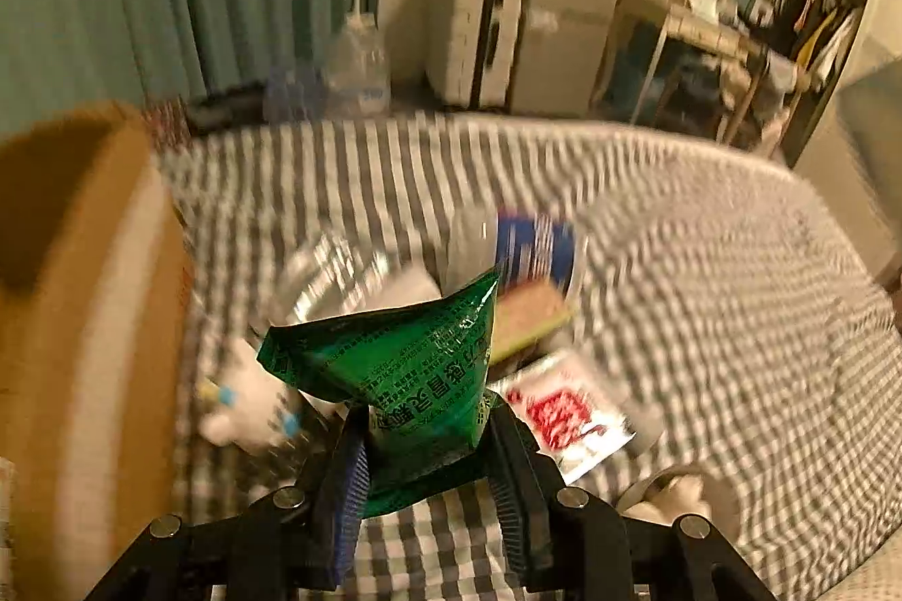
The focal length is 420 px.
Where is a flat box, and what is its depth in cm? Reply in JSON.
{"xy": [528, 313], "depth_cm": 20.9}
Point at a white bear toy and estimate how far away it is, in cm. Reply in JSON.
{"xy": [243, 402], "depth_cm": 18.8}
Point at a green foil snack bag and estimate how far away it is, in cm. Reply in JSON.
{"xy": [407, 376], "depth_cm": 9.5}
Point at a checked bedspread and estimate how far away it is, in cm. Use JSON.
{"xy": [702, 325], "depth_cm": 29.4}
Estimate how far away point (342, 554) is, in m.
0.07
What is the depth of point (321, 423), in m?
0.22
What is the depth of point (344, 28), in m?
1.12
